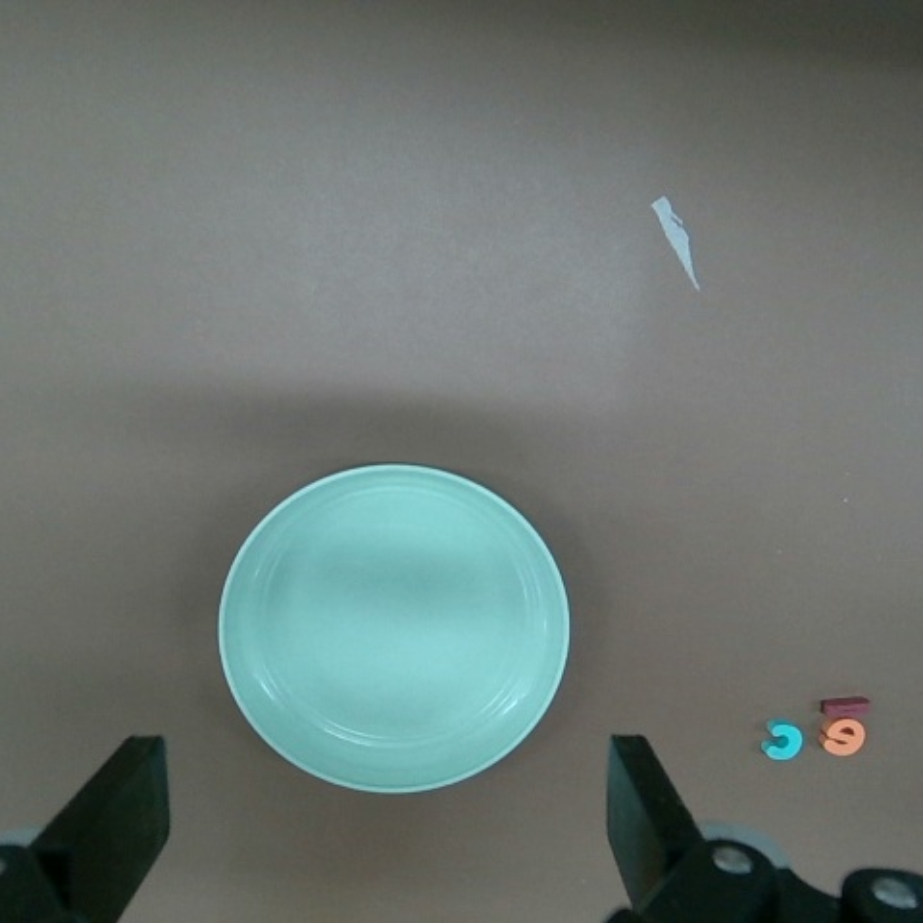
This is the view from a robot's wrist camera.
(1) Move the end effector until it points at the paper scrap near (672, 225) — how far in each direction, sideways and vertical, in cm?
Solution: right: 14; up: 17
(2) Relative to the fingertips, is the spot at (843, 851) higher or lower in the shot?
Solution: Lower
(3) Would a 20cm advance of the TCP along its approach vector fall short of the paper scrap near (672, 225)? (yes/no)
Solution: Yes
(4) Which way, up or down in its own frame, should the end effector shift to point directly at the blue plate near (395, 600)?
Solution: down
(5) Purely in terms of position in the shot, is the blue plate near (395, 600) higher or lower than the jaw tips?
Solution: Higher
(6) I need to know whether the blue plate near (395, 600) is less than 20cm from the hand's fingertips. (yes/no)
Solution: No
